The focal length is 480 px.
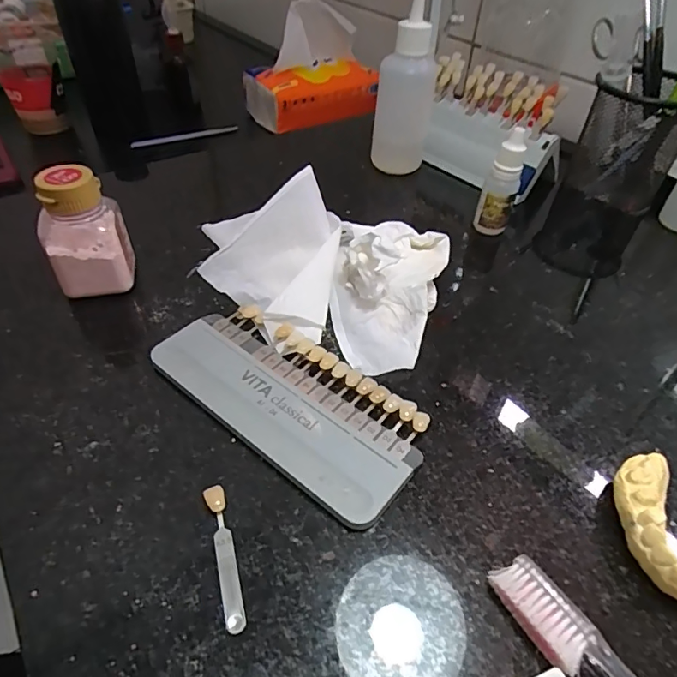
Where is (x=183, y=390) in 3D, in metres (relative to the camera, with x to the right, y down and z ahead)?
(-0.080, 0.027, 0.248)

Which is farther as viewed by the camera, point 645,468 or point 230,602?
point 645,468

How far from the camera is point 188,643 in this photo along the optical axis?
0.17 metres

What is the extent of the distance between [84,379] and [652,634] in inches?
10.95

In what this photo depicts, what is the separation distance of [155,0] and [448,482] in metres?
0.73

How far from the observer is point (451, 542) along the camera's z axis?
0.20 metres

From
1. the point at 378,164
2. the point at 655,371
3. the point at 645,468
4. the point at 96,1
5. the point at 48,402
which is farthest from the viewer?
the point at 96,1

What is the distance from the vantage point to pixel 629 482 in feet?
0.68

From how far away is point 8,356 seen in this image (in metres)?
0.27

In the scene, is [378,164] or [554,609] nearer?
[554,609]

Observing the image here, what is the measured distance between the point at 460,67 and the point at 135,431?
0.41 m

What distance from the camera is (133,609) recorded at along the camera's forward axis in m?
0.18

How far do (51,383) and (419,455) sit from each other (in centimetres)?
19.4

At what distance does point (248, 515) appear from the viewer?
0.20 meters

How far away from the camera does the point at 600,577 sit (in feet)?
0.64

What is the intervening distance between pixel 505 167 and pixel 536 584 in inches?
10.51

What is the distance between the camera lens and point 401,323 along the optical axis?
0.28 metres

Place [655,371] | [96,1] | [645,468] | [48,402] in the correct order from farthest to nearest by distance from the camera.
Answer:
[96,1]
[655,371]
[48,402]
[645,468]

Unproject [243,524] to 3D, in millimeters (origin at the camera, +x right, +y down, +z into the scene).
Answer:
(-40, 78, 202)

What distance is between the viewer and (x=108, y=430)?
23.2 cm

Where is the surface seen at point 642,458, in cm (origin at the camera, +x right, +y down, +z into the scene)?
(13.7, 5.4, 21.6)

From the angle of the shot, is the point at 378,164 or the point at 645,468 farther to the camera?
the point at 378,164

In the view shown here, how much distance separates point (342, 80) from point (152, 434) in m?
0.59
